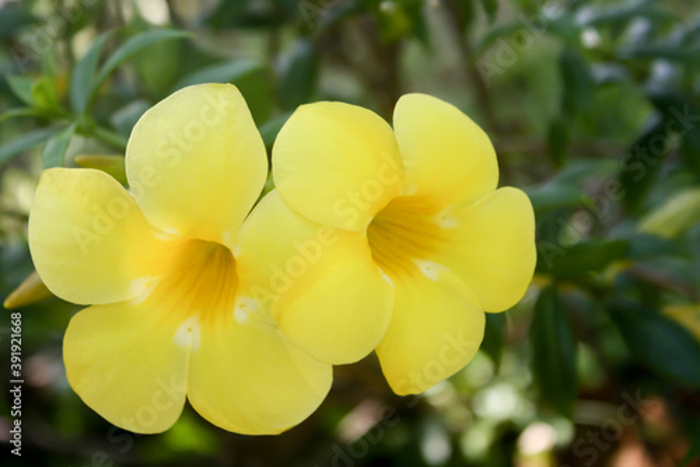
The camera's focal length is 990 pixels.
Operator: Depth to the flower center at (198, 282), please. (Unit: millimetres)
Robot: 278 mm.
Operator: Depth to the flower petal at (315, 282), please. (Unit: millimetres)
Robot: 237 mm.
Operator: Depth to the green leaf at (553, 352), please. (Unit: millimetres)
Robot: 361 mm.
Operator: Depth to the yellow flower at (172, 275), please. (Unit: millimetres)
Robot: 270 mm.
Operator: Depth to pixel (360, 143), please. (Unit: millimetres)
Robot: 242 mm.
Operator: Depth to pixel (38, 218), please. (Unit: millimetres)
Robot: 246 mm.
